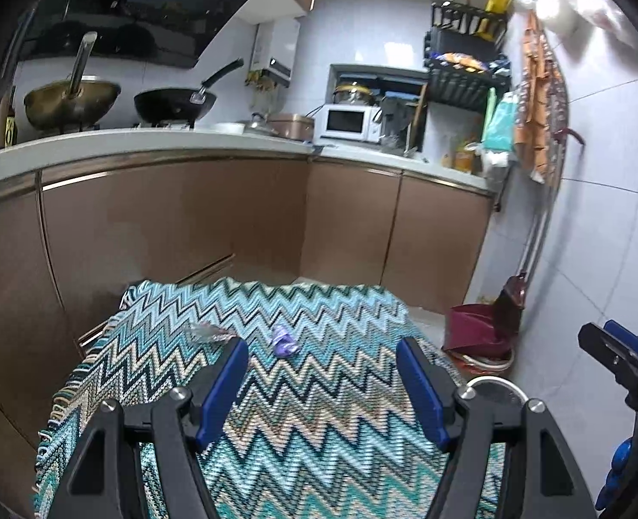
Find the depth of the surface at [368, 267]. A rough figure will do. Use a full sentence.
The distance from the camera to the surface at [368, 267] is 1332 mm.

Estimate the distance between the camera and the zigzag cloth @ [308, 444]. A rough figure will do. Use a full sentence.
From the viewpoint of this photo, the zigzag cloth @ [308, 444] is 247 mm away.

The surface at [506, 229] or the microwave @ [348, 123]: which one is nearer the camera? Use a full sentence.
For the surface at [506, 229] versus the microwave @ [348, 123], closer to the camera is the surface at [506, 229].

At which pixel can you see a crumpled purple wrapper, and how far away, in millimeters?
[283, 343], 379 mm

Along the viewing direction, how far away is the surface at [355, 275]? A rough figure will do. Use a full sentence.
In camera coordinates, the surface at [355, 275] has a depth of 1374 mm.

